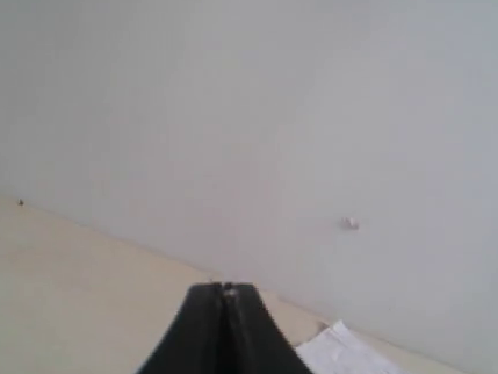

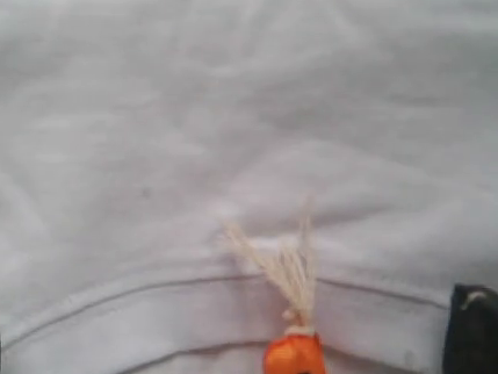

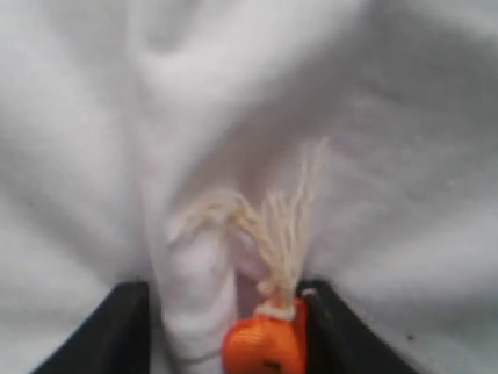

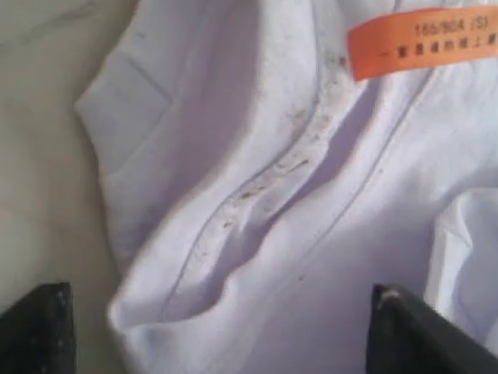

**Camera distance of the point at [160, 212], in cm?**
That's 14.1 cm.

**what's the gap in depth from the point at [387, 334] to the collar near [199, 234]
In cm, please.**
2.7 cm more distance.

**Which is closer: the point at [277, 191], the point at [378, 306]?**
The closer one is the point at [378, 306].

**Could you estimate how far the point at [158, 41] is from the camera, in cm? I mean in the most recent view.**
13.9 cm from the camera.

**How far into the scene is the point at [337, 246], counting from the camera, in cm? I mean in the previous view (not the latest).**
About 11.2 cm from the camera.

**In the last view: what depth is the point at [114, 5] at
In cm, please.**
Close to 13.7 cm.

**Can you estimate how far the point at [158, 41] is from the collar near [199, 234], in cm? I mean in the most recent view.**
About 4.9 cm apart.

